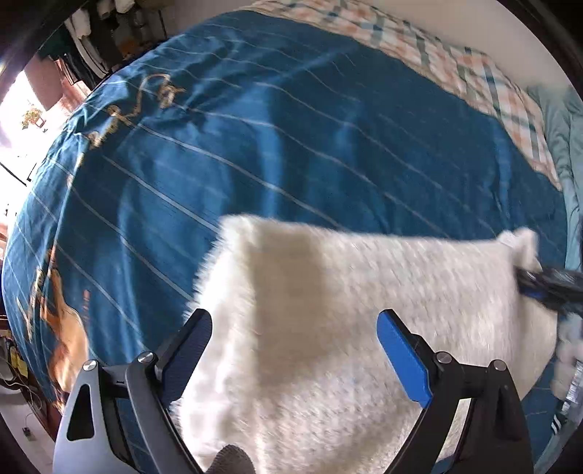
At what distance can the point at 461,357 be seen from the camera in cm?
16.0

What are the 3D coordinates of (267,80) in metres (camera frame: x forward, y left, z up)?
(0.244, 0.034, 0.229)

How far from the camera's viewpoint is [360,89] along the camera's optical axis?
0.271 metres

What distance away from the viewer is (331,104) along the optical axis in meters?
0.255

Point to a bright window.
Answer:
(22,120)

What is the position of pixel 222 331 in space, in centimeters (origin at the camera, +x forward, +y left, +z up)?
(15.7, 5.3, -6.5)

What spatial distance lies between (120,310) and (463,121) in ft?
2.024

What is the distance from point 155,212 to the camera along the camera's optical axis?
0.208m

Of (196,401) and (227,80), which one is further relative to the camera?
(227,80)

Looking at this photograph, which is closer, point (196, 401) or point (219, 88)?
point (196, 401)

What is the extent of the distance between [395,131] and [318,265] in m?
0.230

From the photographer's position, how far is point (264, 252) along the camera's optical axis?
0.574 feet

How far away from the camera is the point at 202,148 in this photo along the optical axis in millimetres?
230

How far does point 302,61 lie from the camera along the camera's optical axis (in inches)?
10.10

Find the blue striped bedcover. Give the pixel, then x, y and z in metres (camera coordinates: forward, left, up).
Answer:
(254, 127), at (0.237, 0.045, 0.142)

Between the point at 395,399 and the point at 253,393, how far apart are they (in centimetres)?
12.4

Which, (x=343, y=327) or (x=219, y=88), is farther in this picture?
(x=219, y=88)

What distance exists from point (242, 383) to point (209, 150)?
0.240 meters

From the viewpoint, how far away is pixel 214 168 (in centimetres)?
22.5

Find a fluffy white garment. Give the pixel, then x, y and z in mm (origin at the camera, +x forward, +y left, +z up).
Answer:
(328, 310), at (169, -28, -50)
